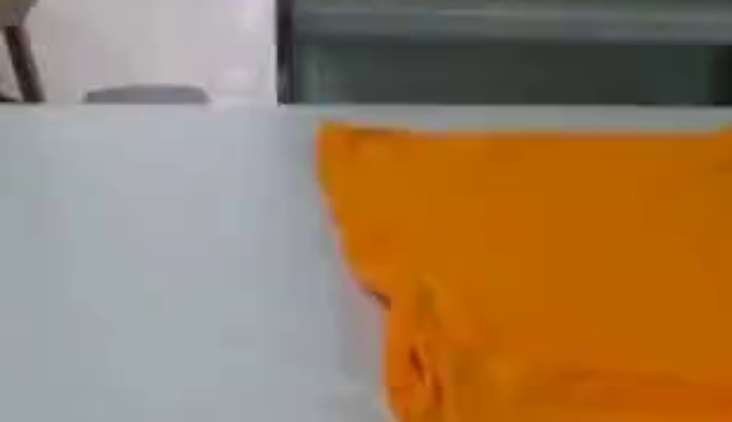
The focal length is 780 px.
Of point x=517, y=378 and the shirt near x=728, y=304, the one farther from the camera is the shirt near x=728, y=304.
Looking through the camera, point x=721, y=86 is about 167.5 cm away.
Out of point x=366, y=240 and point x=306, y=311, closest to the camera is point x=306, y=311.
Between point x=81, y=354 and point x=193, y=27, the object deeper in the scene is point x=193, y=27.
